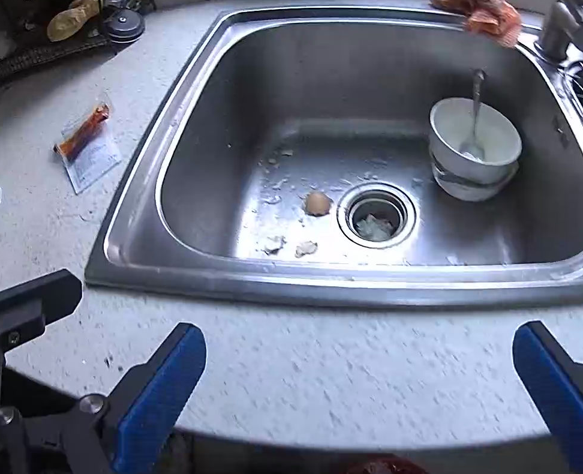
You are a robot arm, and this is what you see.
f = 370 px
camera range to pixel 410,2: 42.1 centimetres.
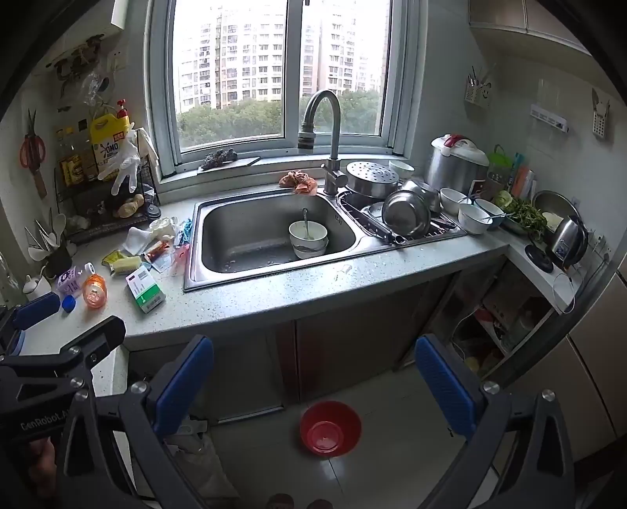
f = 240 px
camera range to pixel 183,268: 47.2 centimetres.
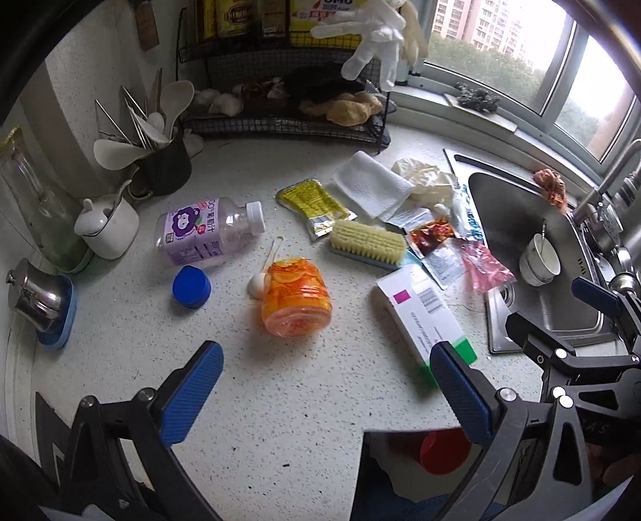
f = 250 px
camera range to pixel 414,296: 24.2 centimetres.
